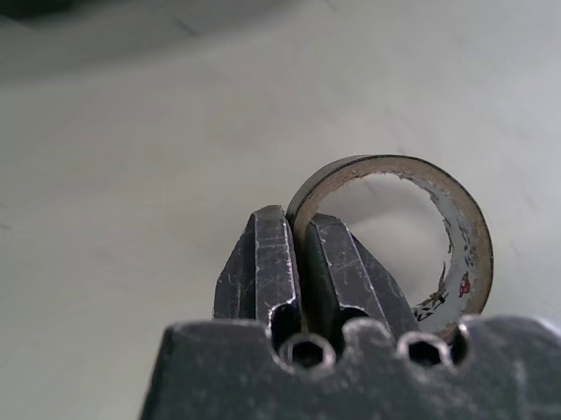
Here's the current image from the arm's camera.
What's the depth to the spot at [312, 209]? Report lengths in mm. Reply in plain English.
Its depth is about 86 millimetres.
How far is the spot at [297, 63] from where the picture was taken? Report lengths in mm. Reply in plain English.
About 141 millimetres from the camera.
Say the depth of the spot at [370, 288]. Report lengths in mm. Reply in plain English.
It's roughly 66 millimetres from the lens.
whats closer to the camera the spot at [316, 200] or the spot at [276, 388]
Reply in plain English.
The spot at [276, 388] is the nearer one.
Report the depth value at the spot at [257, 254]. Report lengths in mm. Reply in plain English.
Estimated at 72 millimetres.
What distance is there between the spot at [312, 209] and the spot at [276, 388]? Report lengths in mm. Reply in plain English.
~47 millimetres
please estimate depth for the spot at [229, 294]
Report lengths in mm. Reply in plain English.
The depth is 67 millimetres.
